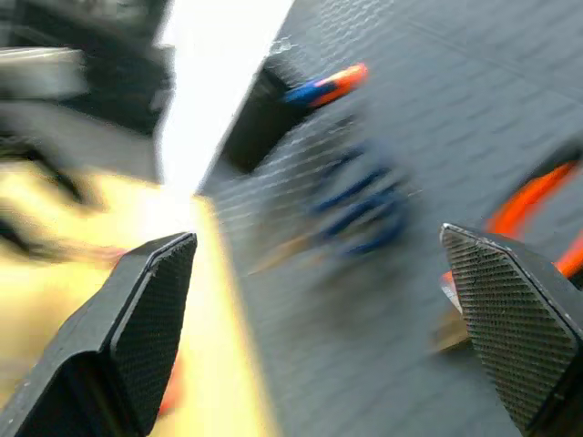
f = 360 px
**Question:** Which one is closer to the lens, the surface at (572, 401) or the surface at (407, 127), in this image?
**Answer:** the surface at (572, 401)

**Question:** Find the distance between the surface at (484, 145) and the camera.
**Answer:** 0.261 meters

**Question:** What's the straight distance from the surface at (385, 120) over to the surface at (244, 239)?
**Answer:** 0.273 meters

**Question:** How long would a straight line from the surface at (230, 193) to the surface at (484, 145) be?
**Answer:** 0.422 meters

